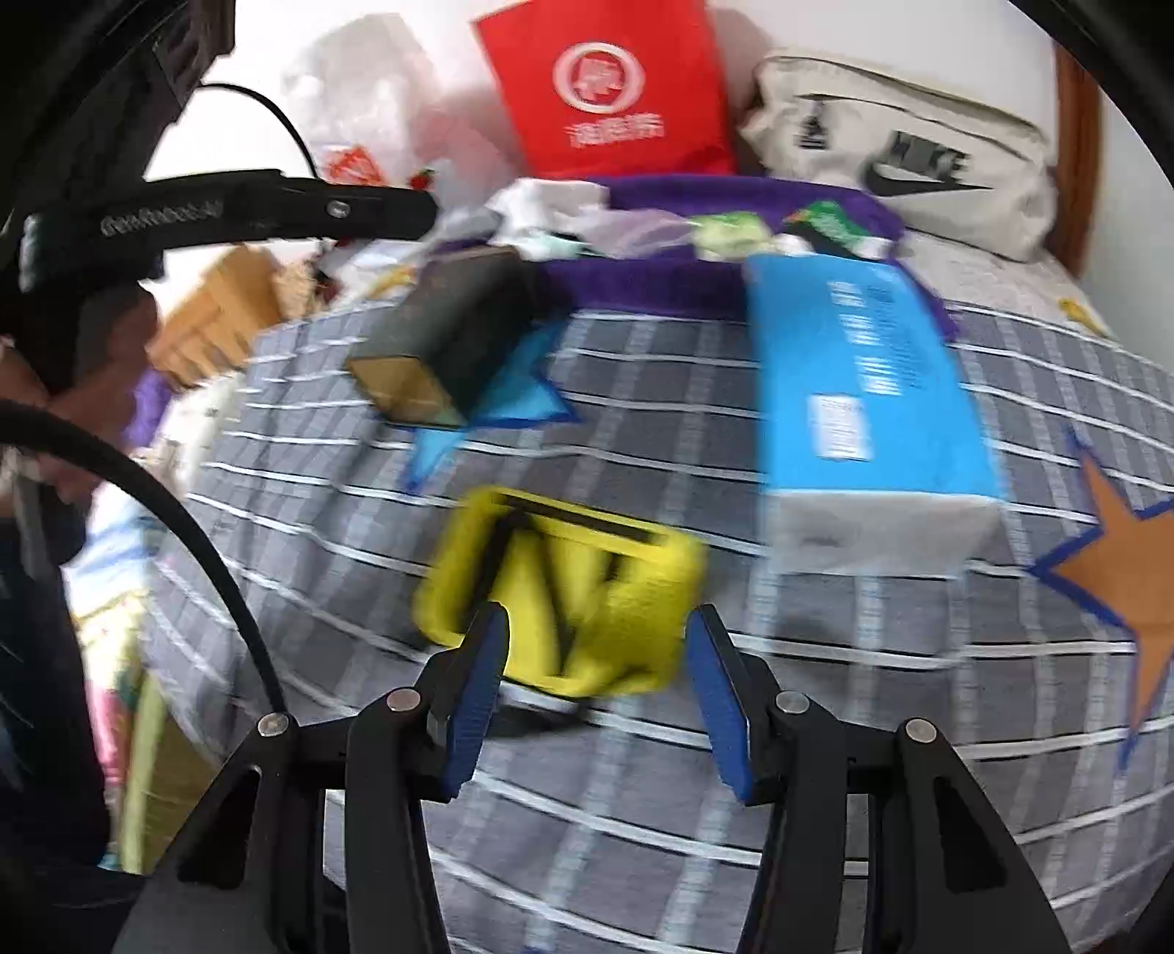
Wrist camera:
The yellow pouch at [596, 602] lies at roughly 16 cm from the camera.
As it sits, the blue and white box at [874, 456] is 6 cm tall.
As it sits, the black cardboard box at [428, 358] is 6 cm tall.
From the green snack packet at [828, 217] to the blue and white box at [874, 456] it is 29 cm.
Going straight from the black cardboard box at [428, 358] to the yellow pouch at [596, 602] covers 15 cm.
